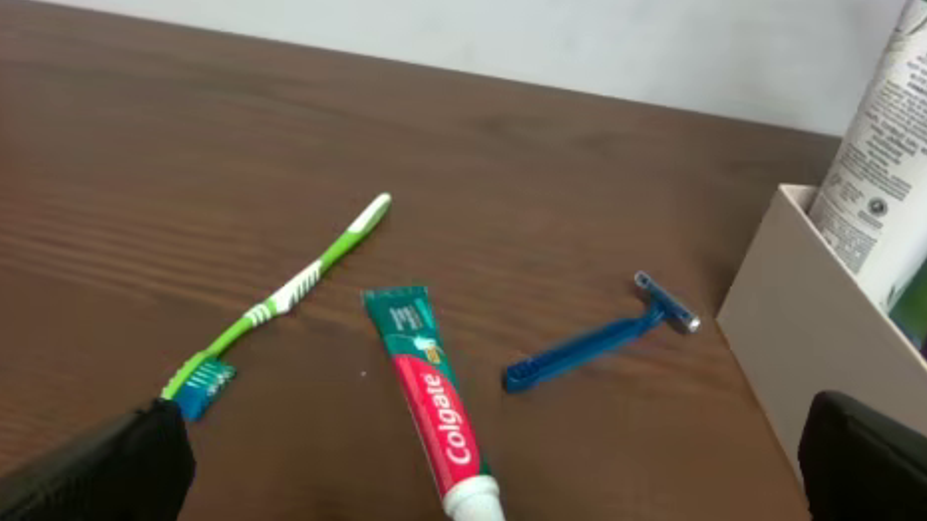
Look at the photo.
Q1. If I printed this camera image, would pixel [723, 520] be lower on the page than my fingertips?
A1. Yes.

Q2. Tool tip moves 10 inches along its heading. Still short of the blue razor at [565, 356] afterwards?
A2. No.

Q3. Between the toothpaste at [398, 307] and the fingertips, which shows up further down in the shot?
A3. The fingertips.

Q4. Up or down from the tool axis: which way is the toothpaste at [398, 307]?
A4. Down.

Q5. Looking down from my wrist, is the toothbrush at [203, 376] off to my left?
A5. Yes.

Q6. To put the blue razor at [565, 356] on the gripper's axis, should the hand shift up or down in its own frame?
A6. Down.

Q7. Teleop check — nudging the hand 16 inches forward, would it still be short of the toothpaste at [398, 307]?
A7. No.

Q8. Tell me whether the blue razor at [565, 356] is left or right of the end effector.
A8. Right.

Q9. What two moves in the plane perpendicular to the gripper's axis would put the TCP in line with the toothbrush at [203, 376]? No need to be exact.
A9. Left: 5 inches; down: 5 inches.

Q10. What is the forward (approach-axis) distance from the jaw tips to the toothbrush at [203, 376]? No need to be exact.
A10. About 6 inches.

